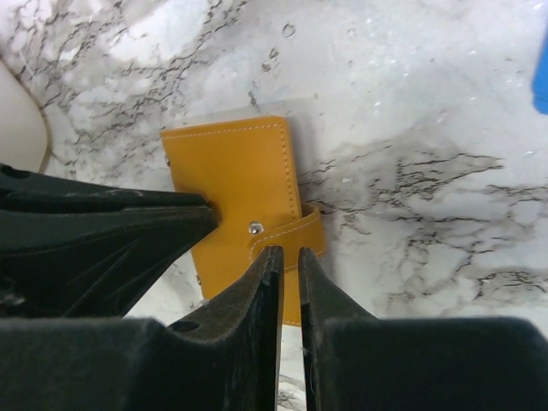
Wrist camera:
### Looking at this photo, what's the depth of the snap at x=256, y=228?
Looks like 18.3 cm.

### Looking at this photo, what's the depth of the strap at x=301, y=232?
Looks like 16.7 cm.

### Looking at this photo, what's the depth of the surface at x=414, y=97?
Looks like 14.0 cm.

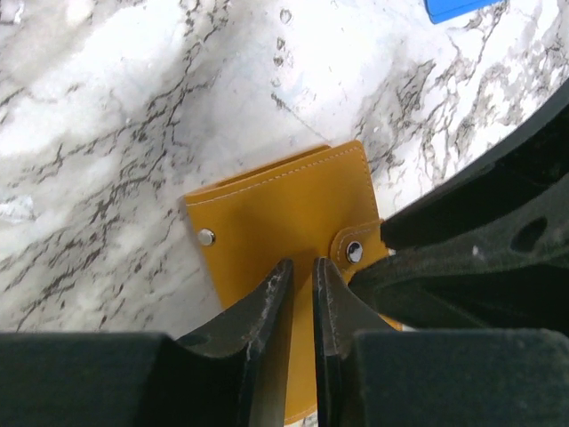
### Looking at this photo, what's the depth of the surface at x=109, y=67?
Looks like 12.9 cm.

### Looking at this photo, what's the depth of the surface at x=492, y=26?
Looks like 24.5 cm.

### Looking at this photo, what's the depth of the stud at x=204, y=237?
Looks like 14.4 cm.

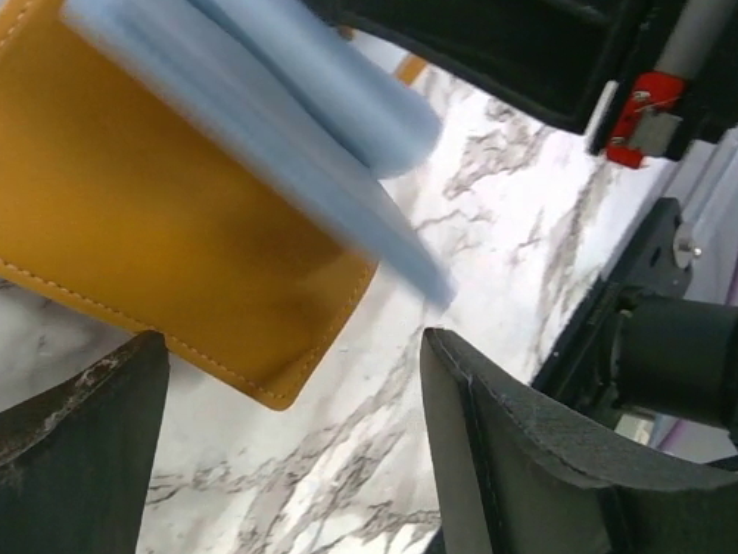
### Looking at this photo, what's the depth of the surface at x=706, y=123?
Looks like 11.8 cm.

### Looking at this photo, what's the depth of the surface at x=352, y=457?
Looks like 22.9 cm.

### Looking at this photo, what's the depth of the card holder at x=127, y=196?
Looks like 14.5 cm.

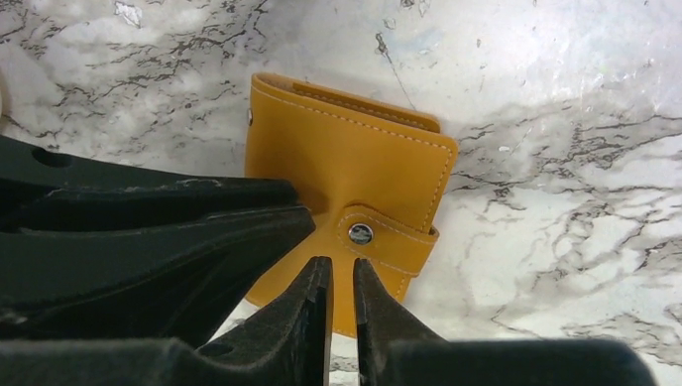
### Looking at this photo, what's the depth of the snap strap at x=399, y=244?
Looks like 16.7 cm.

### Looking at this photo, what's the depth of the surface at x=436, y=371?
Looks like 3.1 cm.

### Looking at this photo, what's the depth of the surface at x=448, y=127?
Looks like 16.0 cm.

